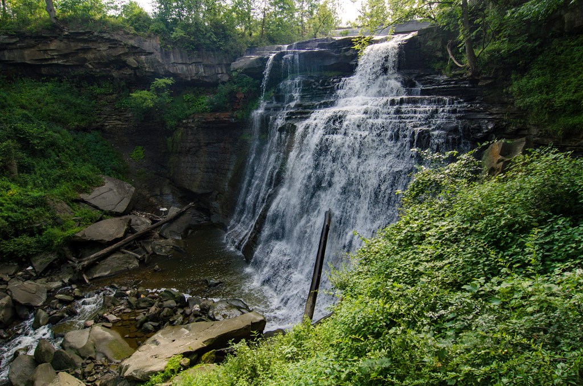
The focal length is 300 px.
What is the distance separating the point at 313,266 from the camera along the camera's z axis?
35.6ft

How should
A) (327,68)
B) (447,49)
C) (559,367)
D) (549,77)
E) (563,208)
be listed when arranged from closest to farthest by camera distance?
(559,367) < (563,208) < (549,77) < (447,49) < (327,68)

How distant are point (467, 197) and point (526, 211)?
104cm

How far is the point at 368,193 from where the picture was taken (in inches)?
417

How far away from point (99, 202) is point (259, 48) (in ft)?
49.3

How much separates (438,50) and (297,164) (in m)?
8.73

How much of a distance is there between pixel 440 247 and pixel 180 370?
6.20 m

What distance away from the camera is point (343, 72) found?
17.2 m

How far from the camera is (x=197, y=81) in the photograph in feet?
66.9

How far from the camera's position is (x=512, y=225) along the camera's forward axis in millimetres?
5027

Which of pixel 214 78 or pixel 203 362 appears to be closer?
pixel 203 362

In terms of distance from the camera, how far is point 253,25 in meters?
25.4

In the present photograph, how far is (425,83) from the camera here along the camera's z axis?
1347 cm

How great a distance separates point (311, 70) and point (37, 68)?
16.3m

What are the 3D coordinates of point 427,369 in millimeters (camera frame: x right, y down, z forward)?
(1430, 1856, 3170)

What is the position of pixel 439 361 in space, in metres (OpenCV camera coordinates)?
(1.58, 1.80, 3.22)

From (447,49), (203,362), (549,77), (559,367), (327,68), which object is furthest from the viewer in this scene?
(327,68)

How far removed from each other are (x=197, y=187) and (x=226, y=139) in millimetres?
3395

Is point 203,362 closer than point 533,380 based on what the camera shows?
No

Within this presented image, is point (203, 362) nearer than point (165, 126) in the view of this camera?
Yes

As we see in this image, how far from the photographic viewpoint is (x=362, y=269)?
19.3 ft

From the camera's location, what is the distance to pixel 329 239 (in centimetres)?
1087

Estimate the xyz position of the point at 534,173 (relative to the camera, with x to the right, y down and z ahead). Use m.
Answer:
(4.61, -0.37, 5.70)
